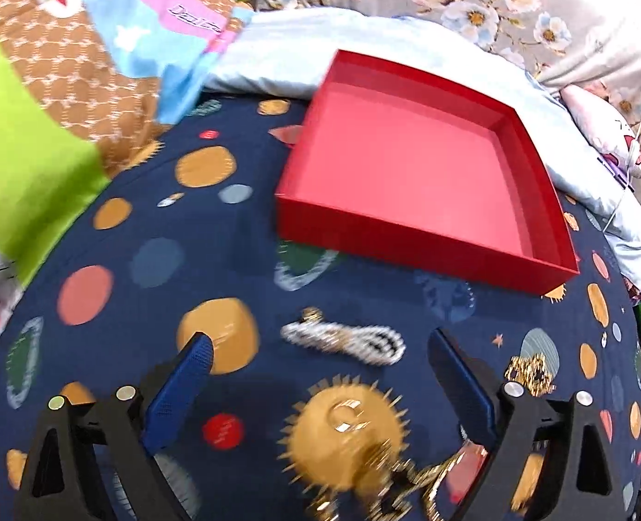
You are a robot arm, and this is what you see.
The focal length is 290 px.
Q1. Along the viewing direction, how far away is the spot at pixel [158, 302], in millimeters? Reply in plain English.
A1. From where the picture was taken, the spot at pixel [158, 302] is about 156 mm away.

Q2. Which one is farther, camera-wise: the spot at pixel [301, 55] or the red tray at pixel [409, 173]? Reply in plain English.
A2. Of the spot at pixel [301, 55] and the red tray at pixel [409, 173], the more distant from the viewpoint is the spot at pixel [301, 55].

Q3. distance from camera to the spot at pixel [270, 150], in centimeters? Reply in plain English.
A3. The spot at pixel [270, 150] is at a depth of 25.6 cm.

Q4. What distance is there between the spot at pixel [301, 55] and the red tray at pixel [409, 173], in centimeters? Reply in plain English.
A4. Taking depth into account, the spot at pixel [301, 55] and the red tray at pixel [409, 173] are 28.4 cm apart.

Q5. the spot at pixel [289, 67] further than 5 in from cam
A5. Yep.

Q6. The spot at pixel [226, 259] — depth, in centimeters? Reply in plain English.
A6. From where the picture was taken, the spot at pixel [226, 259] is about 18.1 cm away.

